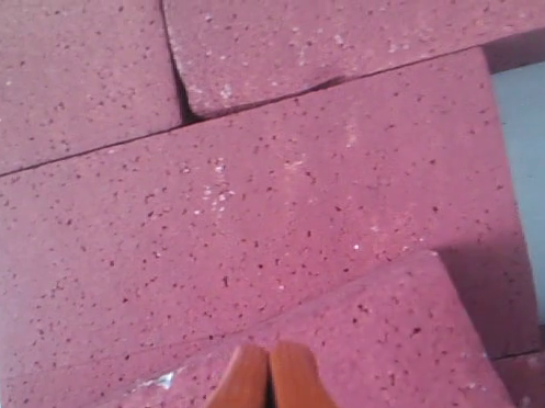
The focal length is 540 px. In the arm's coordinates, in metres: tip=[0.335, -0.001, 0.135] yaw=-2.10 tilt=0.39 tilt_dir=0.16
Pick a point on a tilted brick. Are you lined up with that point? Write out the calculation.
Tilted brick: pixel (386, 373)
Where the gripper would land: (309, 333)
Error right in the image ~ 0.024 m
Error up in the image ~ -0.011 m
Image right, in the arm's axes = (cos(yaw), sin(yaw)) = (cos(-2.10), sin(-2.10)) = (-0.505, -0.863)
Image up, in the arm's axes = (-sin(yaw), cos(yaw)) = (0.863, -0.505)
Move = error right * image right + error up * image up = 0.024 * (-0.505, -0.863) + (-0.011) * (0.863, -0.505) = (-0.022, -0.015) m
New position = tip + move = (0.335, -0.001) + (-0.022, -0.015) = (0.313, -0.016) m
Length of the move = sqrt((-0.022)**2 + (-0.015)**2) = 0.027 m
Lined up (within 0.02 m)? 0.027 >= 0.02, so no
